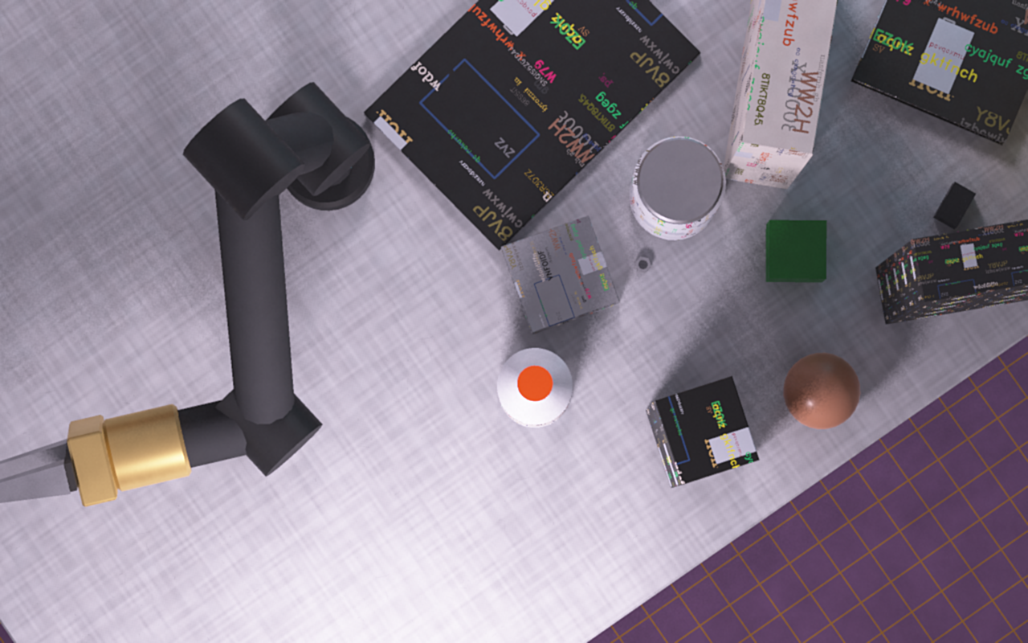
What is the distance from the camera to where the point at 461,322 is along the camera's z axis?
280.0 cm

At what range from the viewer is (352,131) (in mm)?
2615

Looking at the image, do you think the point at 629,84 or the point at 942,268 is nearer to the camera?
the point at 942,268

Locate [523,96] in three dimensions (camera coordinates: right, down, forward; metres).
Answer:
(0.008, -0.199, 2.802)

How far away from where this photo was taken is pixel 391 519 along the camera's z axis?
9.150 feet

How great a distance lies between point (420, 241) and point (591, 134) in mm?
178

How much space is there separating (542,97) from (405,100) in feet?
0.398

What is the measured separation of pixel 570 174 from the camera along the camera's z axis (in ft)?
9.177

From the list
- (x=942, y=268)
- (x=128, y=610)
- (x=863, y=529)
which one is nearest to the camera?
(x=942, y=268)

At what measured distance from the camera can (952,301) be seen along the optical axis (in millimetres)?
2579

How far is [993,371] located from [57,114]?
46.85 inches

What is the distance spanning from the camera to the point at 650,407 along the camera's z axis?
2.684m

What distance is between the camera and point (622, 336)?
110.17 inches

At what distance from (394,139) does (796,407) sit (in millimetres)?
425

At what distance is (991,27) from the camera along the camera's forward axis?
2.796 meters

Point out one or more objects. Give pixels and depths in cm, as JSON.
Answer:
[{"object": "block", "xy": [954, 205], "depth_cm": 278.3}, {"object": "ball", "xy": [821, 391], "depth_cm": 272.7}]

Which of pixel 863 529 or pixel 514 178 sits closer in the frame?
pixel 514 178

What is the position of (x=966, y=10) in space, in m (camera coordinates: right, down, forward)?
(0.399, -0.274, 2.797)
